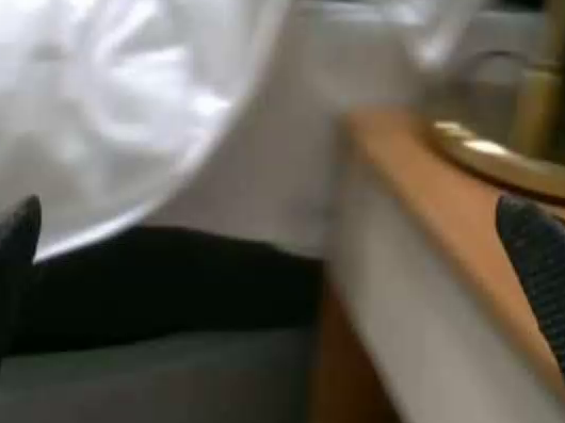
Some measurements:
Between the surface at (7, 244) and the surface at (507, 0), the one closer to the camera is the surface at (7, 244).
Relative to the camera, the surface at (224, 401) sits at a depth of eighty centimetres.
The actual distance between the surface at (233, 114) and the surface at (64, 351) is close to thirty-eight centimetres.
The distance separating the surface at (7, 244) and the surface at (227, 296) is roughly sixty-five centimetres.
The surface at (233, 114) has a depth from the camera of forty-eight centimetres.
